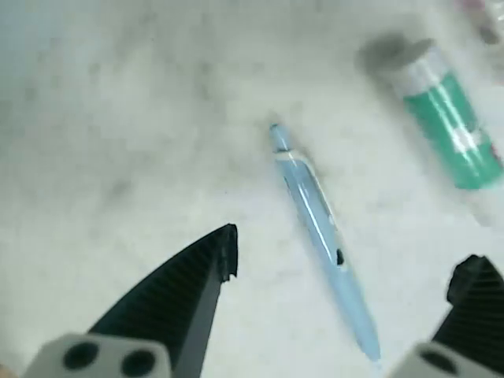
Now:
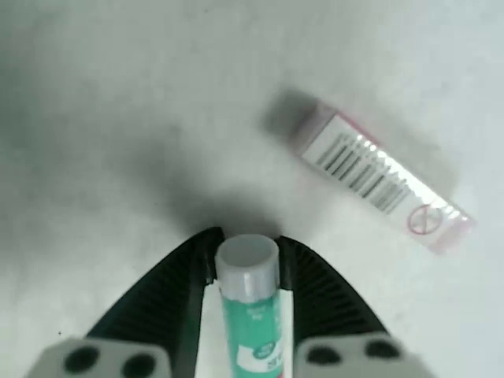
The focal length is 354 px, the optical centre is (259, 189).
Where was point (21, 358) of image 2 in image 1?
[195, 227]
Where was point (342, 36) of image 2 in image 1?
out of view
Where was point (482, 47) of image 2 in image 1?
out of view
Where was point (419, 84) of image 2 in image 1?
out of view
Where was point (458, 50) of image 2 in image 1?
out of view
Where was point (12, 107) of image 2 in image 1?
out of view
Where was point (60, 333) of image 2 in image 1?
[226, 199]
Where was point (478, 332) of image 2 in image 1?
out of view
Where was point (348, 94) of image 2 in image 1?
out of view
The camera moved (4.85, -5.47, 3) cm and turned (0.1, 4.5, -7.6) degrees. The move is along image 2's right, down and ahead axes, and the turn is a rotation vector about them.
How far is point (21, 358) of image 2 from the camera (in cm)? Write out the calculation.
Same point in image 1: (195, 227)
Lens distortion: small
Without the rotation = (195, 227) rotated by (-0.1, -4.5, 7.6) degrees = (161, 217)
Disparity in y = 217 - 358 = -141 px
Pixels from centre = 217 - 189 = 28 px
Depth = (focal length * move down - pixels from centre * move ahead) / disparity = (354 * (-5.47) - 28 * 3) / (-141) = (-1936.38 - 84) / (-141) = -2020.38 / (-141) = 14.3 cm
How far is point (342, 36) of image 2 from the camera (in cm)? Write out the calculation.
Same point in image 1: out of view, so can't triangulate
Estimated depth: about 10.2 cm
